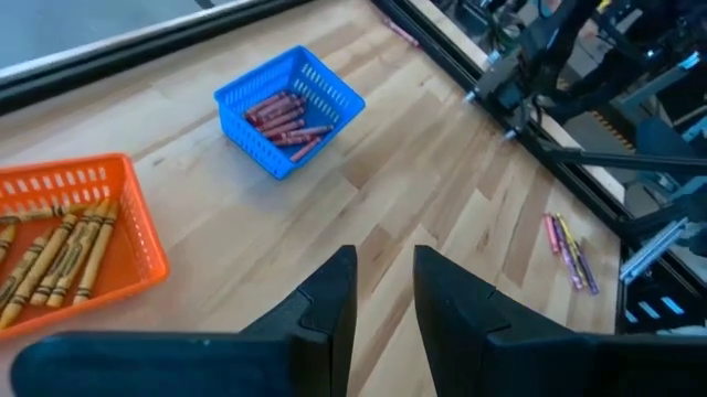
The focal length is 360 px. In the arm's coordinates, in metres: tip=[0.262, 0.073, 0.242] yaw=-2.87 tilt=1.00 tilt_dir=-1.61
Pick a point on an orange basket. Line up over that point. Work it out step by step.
Orange basket: pixel (65, 238)
Spot straight below the gripper: (236, 373)
Error right in the image ≈ -0.154 m
Error up in the image ≈ 0.085 m
Image right, in the arm's axes = (cos(yaw), sin(yaw)) = (cos(-2.87), sin(-2.87)) = (-0.963, -0.268)
Image up, in the arm's axes = (-sin(yaw), cos(yaw)) = (0.268, -0.963)
Move = error right * image right + error up * image up = -0.154 * (-0.963, -0.268) + 0.085 * (0.268, -0.963) = (0.171, -0.041) m
Goal = tip + move = (0.262, 0.073) + (0.171, -0.041) = (0.433, 0.032) m
Length of the move = sqrt(0.171^2 + (-0.041)^2) = 0.176 m
Lined up already (within 0.02 m)? 0.176 >= 0.02, so no
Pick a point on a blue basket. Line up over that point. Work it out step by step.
Blue basket: pixel (287, 108)
Spot straight below the gripper: (236, 373)
Error right in the image ≈ 0.003 m
Error up in the image ≈ 0.302 m
Image right, in the arm's axes = (cos(yaw), sin(yaw)) = (cos(-2.87), sin(-2.87)) = (-0.963, -0.268)
Image up, in the arm's axes = (-sin(yaw), cos(yaw)) = (0.268, -0.963)
Move = error right * image right + error up * image up = 0.003 * (-0.963, -0.268) + 0.302 * (0.268, -0.963) = (0.078, -0.292) m
Goal = tip + move = (0.262, 0.073) + (0.078, -0.292) = (0.340, -0.219) m
Length of the move = sqrt(0.078^2 + (-0.292)^2) = 0.302 m
Lined up already (within 0.02 m)? 0.302 >= 0.02, so no
